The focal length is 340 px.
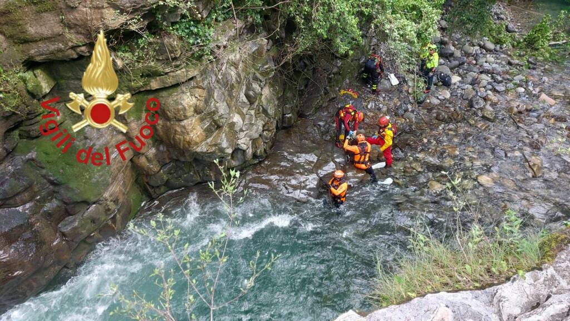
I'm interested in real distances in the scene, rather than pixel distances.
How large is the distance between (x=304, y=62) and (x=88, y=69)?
255 inches

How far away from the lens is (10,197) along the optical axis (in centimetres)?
514

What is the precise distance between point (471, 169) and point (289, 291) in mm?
5526

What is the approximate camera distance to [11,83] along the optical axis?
465 centimetres

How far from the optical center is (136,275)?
6.14 metres

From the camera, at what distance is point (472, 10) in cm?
1189

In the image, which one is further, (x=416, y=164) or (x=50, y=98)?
(x=416, y=164)

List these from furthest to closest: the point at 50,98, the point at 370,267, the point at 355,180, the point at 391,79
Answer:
the point at 391,79 > the point at 355,180 > the point at 370,267 > the point at 50,98

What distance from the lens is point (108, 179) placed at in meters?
6.01

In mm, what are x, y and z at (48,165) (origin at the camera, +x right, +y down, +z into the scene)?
(-3812, 85, 5449)

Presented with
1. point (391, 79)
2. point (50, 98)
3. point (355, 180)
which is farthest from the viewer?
point (391, 79)

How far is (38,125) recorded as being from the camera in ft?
17.1

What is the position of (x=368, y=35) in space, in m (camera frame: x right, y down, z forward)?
(2.47, -3.70, 10.04)

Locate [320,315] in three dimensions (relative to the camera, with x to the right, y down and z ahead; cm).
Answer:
(58, 254, 555)

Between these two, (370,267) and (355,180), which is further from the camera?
(355,180)

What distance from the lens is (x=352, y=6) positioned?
7594 millimetres

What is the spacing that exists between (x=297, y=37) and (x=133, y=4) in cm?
370

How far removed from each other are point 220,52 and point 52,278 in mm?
4997

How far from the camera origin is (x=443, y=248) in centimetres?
518

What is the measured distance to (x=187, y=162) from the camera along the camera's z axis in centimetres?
733

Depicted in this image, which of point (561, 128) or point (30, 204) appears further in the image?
point (561, 128)

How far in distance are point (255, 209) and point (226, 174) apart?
0.99m

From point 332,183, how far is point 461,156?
12.8ft
